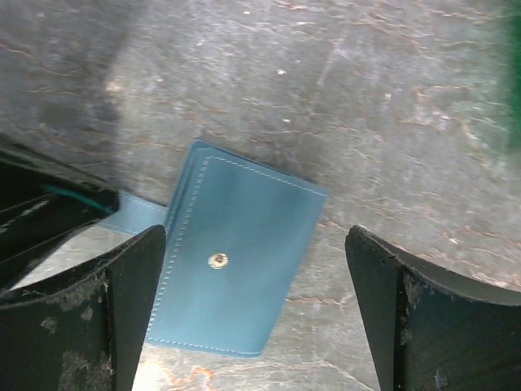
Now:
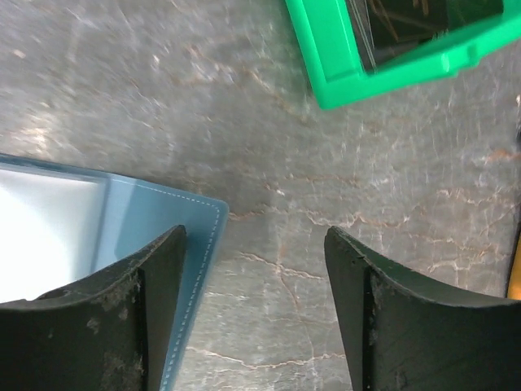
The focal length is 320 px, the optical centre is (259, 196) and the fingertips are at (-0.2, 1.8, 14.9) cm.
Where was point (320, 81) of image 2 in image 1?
out of view
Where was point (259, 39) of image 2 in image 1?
[479, 92]
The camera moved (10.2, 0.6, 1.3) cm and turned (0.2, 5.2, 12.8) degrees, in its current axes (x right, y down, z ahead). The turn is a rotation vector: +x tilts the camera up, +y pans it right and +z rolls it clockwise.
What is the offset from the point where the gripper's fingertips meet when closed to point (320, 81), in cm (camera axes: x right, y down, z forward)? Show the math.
In image 1: out of view, so can't triangulate
Depth by eye ≈ 17.7 cm
Right of the camera = (x - centre x) * depth / focal length = (320 - 259) * 17.7 / 320 = 3.4 cm
Down from the camera = (y - centre y) * depth / focal length = (81 - 196) * 17.7 / 320 = -6.4 cm
From the fingertips = (right, down, depth) - fingertips = (3.4, -6.4, 17.7) - (-0.2, 1.8, 14.9) = (3.6, -8.2, 2.8) cm
Would closing now pinch that exact spot? no
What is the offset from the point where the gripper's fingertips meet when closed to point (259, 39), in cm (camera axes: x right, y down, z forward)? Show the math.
In image 1: (479, 92)
Lens distortion: small
With the camera's turn undone = (479, 92) rotated by (-0.2, -5.2, -12.8) degrees = (412, 58)
Parallax in x = 412 - 259 = 153 px
Pixels from centre = 412 - 259 = 153 px
Depth = (focal length * move right - pixels from centre * move ahead) / parallax = (320 * 10.2 - 153 * 1.3) / 153 = (3264 - 198.9) / 153 = 3065.1 / 153 = 20.0 cm
Right of the camera = (x - centre x) * depth / focal length = (259 - 259) * 20.0 / 320 = 0.0 cm
Down from the camera = (y - centre y) * depth / focal length = (39 - 196) * 20.0 / 320 = -9.8 cm
From the fingertips = (right, down, depth) - fingertips = (0.0, -9.8, 20.0) - (-0.2, 1.8, 14.9) = (0.2, -11.6, 5.1) cm
Would closing now pinch that exact spot? no
